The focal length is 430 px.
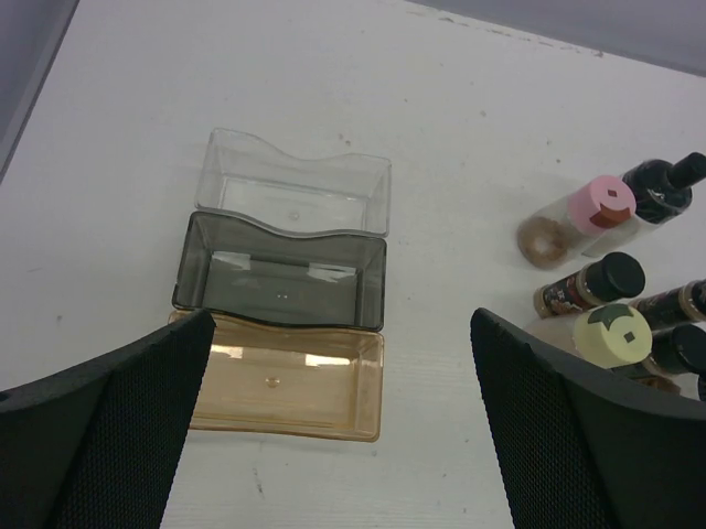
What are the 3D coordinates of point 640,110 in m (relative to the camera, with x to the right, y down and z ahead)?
(0.385, -0.216, 0.583)

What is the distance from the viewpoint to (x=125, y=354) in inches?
3.97

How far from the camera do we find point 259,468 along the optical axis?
34.5 centimetres

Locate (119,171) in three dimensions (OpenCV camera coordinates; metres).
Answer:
(-0.229, -0.092, 0.405)

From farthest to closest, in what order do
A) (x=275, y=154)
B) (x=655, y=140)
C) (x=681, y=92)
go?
1. (x=681, y=92)
2. (x=655, y=140)
3. (x=275, y=154)

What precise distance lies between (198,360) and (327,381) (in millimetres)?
255

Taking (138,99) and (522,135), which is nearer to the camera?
(138,99)

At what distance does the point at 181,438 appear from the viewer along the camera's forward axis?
0.121 meters

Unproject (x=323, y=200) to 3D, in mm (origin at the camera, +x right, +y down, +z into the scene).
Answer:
(-37, -69, 439)

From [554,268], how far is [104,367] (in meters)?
0.463

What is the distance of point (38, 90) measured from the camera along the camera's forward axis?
0.419 meters

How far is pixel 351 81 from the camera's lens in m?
0.498

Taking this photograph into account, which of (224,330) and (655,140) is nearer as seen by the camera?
(224,330)

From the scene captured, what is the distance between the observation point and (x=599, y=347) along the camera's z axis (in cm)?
33.4

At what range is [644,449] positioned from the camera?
64 millimetres

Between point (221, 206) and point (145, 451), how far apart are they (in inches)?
13.36

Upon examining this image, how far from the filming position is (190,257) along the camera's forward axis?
1.068 ft

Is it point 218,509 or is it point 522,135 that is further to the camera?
point 522,135

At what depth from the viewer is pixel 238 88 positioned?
0.463 m

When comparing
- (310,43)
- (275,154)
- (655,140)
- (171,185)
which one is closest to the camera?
(171,185)

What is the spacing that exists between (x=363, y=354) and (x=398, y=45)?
389 mm

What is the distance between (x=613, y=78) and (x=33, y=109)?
0.705 metres

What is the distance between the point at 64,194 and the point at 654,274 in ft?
2.047
